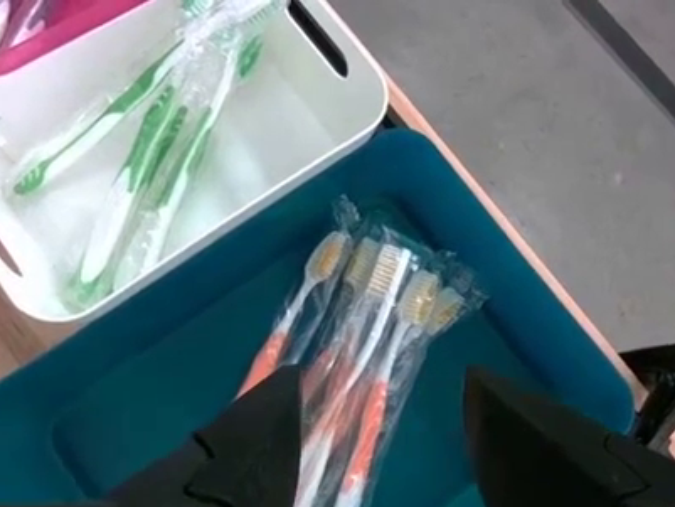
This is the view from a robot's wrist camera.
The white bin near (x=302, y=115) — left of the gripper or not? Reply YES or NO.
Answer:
YES
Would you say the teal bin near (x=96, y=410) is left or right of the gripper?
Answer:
left
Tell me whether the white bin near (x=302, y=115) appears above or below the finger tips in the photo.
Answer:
above
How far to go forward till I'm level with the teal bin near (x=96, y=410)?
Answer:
15.6 cm
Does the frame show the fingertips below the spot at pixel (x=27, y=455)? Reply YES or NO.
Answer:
NO
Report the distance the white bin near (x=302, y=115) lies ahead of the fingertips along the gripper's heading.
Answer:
26.3 cm
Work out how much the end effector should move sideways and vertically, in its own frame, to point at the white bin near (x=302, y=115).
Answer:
3.6 cm left; 4.4 cm up
